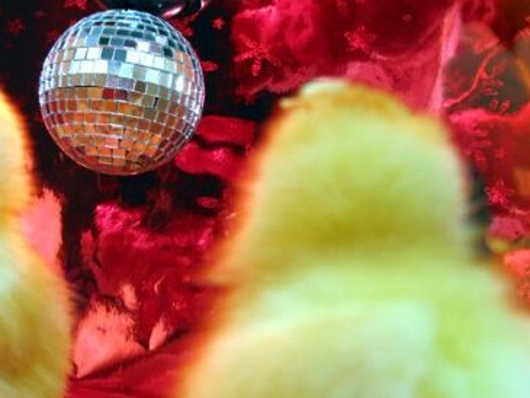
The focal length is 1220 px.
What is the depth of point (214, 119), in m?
0.54
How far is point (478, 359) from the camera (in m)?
0.26
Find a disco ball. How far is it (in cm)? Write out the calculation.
Pixel: (121, 92)
Edge pixels: (70, 157), (172, 26)
Apparent span = √((172 − 70)² + (157 − 26)²) = 166 px
True span ≈ 5.4 cm
Distance from the camera = focal length × true span / apparent span = 1220 × 5.4 / 166 = 39.7 cm
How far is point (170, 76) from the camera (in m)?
0.40
